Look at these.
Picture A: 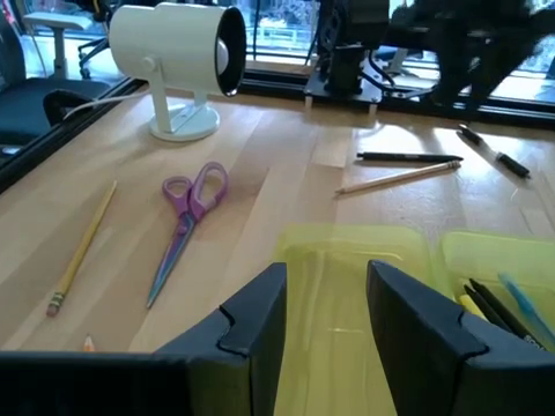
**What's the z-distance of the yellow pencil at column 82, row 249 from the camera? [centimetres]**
36.6 centimetres.

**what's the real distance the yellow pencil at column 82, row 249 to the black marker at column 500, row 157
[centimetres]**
54.2 centimetres.

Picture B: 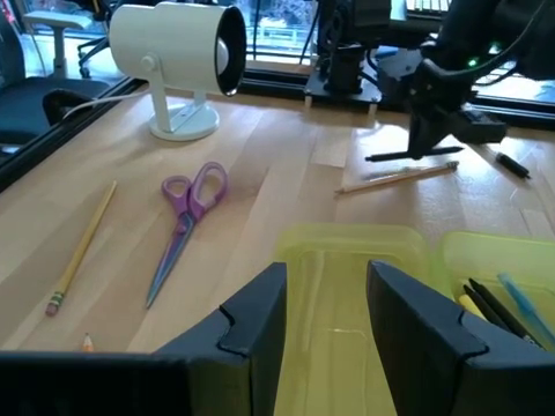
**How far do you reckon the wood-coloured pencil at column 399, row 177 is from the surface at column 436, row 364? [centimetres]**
44.2 centimetres.

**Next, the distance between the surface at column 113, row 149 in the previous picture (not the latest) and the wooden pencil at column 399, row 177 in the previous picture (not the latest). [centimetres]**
38.7 centimetres.

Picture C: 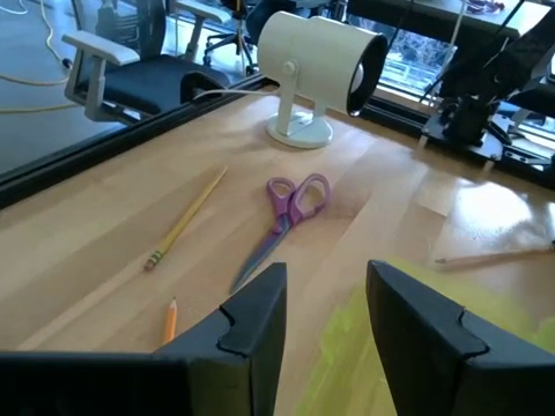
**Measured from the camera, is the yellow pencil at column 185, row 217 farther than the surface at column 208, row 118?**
No.

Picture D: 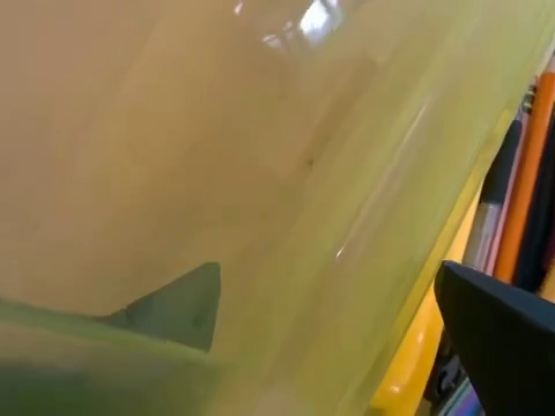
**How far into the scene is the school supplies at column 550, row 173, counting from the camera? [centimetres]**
16.4 centimetres.

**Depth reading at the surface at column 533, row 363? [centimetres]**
6.7 centimetres.

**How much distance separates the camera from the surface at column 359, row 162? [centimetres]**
16.3 centimetres.

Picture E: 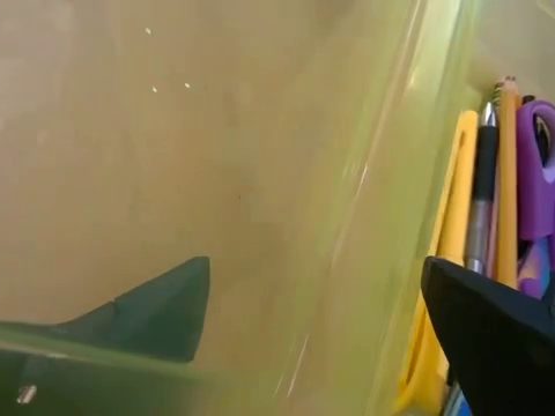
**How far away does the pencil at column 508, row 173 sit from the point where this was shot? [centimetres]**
16.2 centimetres.

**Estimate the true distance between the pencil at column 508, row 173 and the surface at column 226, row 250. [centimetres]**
12.6 centimetres.

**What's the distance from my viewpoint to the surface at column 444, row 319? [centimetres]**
9.9 centimetres.

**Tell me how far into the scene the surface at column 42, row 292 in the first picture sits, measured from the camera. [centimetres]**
32.7 centimetres.

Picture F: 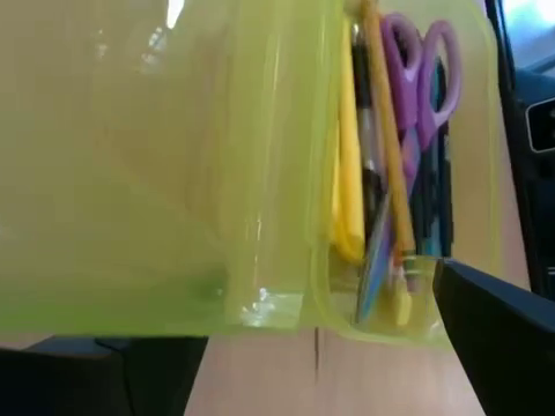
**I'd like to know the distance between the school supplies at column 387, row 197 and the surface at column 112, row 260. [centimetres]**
11.3 centimetres.

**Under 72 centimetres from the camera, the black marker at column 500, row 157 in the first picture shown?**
Yes.

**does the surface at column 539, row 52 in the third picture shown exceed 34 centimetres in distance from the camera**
Yes.

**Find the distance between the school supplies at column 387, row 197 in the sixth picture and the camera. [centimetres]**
16.0 centimetres.

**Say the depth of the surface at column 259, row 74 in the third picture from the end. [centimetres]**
15.8 centimetres.

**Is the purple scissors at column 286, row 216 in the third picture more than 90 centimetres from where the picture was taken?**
No.

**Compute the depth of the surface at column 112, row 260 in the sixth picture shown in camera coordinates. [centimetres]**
13.6 centimetres.

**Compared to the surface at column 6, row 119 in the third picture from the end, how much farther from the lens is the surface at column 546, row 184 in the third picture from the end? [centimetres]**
3.2 centimetres.

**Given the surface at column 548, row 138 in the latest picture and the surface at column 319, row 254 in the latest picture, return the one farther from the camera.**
The surface at column 548, row 138 in the latest picture.

